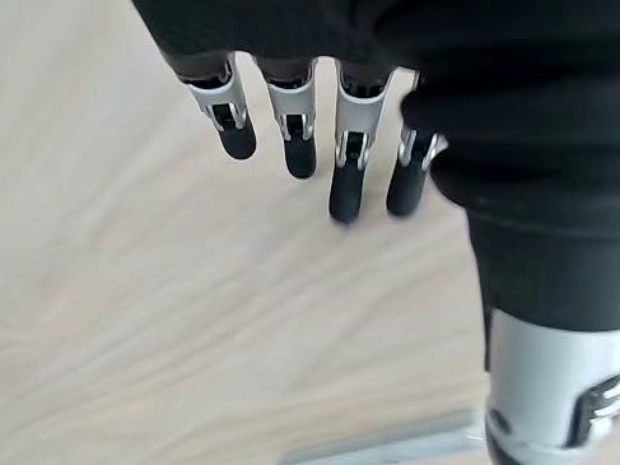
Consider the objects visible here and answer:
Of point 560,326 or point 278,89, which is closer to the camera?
point 560,326

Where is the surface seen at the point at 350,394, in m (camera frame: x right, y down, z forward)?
(0.029, 0.114, 0.269)

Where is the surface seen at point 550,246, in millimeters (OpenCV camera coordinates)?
(39, 2, 63)

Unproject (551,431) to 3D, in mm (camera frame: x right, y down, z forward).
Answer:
(48, 39, 73)

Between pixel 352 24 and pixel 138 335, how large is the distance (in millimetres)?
346

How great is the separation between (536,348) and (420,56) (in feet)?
0.184

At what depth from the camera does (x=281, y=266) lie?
283mm

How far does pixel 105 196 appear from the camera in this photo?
13.42 inches

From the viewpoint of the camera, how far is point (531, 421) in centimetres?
7.5

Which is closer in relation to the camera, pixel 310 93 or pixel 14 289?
pixel 310 93

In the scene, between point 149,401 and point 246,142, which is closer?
point 246,142

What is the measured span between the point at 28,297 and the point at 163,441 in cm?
19.7

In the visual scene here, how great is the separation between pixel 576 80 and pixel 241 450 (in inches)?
13.63

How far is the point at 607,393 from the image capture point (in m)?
0.069

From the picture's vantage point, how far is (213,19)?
3.46 inches

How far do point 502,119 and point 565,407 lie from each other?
5.5cm

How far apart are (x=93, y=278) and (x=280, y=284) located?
0.622 feet

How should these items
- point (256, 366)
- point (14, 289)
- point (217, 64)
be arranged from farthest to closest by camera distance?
point (14, 289)
point (256, 366)
point (217, 64)

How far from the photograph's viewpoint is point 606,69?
5.1cm

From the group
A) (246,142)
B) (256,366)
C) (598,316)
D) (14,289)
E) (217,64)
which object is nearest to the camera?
(598,316)

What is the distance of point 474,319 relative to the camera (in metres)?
0.230

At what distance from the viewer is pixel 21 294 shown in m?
0.405

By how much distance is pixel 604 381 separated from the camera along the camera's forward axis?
69mm
